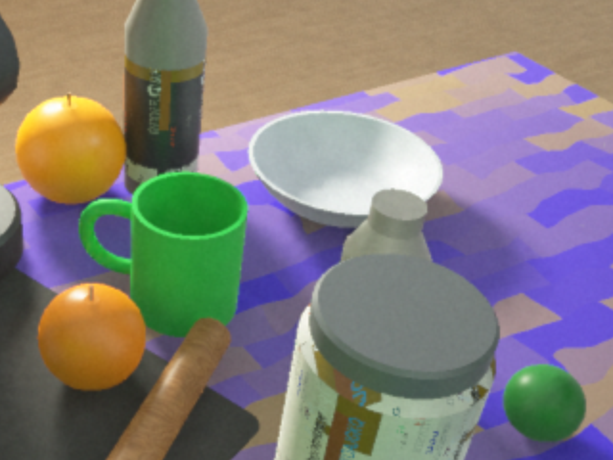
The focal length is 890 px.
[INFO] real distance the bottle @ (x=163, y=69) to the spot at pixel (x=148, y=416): 24.8 cm
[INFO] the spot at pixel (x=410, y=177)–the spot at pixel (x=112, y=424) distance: 32.3 cm
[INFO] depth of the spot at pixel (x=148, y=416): 46.3 cm
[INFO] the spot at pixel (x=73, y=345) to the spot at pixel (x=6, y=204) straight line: 15.6 cm
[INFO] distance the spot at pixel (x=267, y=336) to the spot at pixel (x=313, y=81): 216.0 cm
